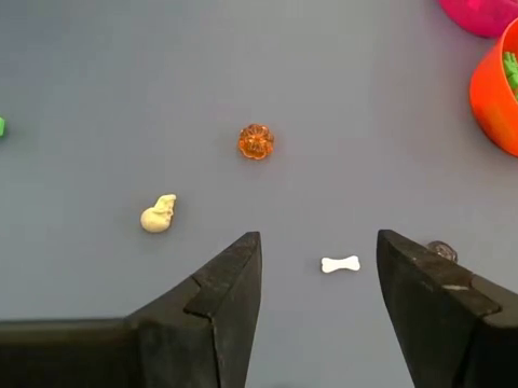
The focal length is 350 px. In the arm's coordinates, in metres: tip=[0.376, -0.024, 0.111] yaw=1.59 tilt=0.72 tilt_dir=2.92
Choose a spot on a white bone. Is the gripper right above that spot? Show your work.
White bone: at (340, 264)
Going straight down, the gripper lands at: (264, 279)
Error right in the image ≈ 0.047 m
Error up in the image ≈ 0.010 m
Image right, in the arm's axes = (cos(yaw), sin(yaw)) = (cos(1.59), sin(1.59)) = (-0.019, 1.000)
Image up, in the arm's axes = (-sin(yaw), cos(yaw)) = (-1.000, -0.019)
Move = error right × image right + error up × image up = 0.047 × (-0.019, 1.000) + 0.010 × (-1.000, -0.019) = (-0.011, 0.047) m
Goal = tip + move = (0.376, -0.024) + (-0.011, 0.047) = (0.365, 0.023) m
Length of the move = √((-0.011)² + 0.047²) = 0.048 m
Lined up (within 0.02 m)? 0.048 ≥ 0.02, so no
